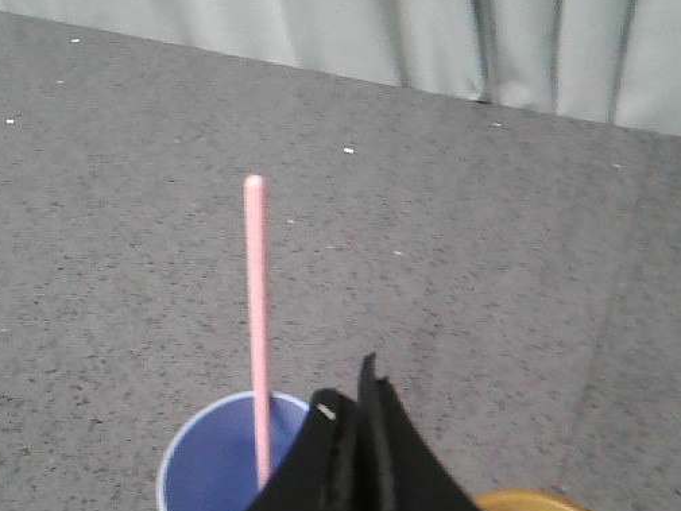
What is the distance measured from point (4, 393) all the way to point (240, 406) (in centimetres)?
23.2

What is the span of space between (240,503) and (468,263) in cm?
24.8

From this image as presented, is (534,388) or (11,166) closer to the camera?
(534,388)

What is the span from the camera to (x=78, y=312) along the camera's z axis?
500 mm

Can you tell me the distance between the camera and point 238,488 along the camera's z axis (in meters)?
0.332

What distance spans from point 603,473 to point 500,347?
0.099 meters

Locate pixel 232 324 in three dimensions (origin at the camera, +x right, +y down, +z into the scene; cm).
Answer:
(-7.8, 5.0, 47.9)

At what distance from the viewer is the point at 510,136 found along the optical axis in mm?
584

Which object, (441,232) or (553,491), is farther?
(441,232)

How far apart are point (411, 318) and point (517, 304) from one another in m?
0.074

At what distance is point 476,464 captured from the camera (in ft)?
1.288

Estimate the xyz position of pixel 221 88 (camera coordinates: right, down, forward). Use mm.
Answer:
(-121, -170, 677)

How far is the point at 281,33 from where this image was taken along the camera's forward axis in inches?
26.32

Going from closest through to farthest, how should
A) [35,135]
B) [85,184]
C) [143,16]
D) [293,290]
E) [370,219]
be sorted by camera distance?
[293,290]
[370,219]
[85,184]
[35,135]
[143,16]

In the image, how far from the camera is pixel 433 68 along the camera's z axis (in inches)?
24.62

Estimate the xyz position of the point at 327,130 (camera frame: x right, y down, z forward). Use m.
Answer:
(-0.012, -0.116, 0.616)

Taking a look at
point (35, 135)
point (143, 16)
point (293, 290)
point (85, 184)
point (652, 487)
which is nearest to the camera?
point (652, 487)

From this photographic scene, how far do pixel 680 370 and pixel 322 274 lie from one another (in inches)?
9.77

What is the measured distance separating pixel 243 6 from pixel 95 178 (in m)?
0.228

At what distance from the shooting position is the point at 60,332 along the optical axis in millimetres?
489

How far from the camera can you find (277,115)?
0.637 metres

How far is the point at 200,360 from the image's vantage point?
461mm
